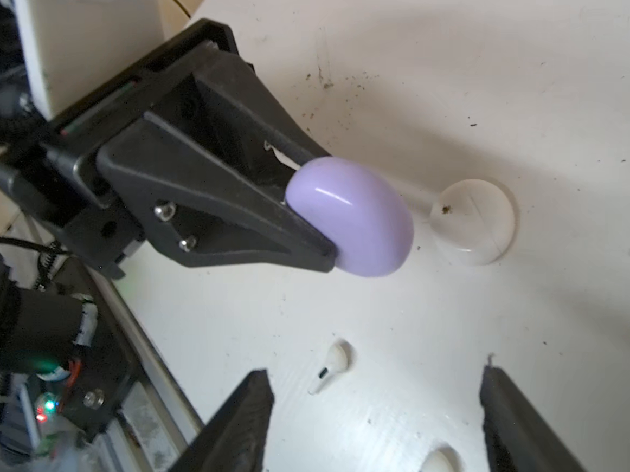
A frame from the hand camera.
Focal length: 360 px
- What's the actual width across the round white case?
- About 5.0 cm
